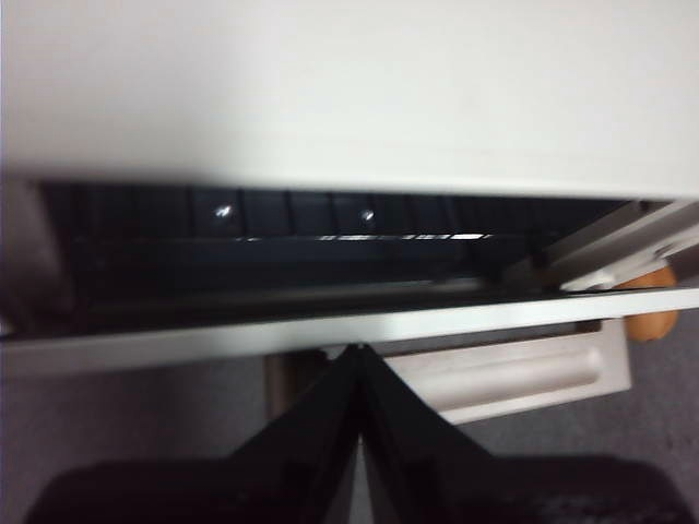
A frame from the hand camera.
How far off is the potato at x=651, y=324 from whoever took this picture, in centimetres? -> Looks like 39.3 cm.
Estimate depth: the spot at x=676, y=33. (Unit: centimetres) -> Looks like 19.8 cm.
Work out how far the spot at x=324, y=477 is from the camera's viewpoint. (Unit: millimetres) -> About 81 mm.
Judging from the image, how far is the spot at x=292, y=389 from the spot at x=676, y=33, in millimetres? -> ~203 mm
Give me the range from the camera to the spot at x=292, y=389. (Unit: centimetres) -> About 13.1 cm from the camera.
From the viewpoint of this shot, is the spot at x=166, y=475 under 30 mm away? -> Nope.
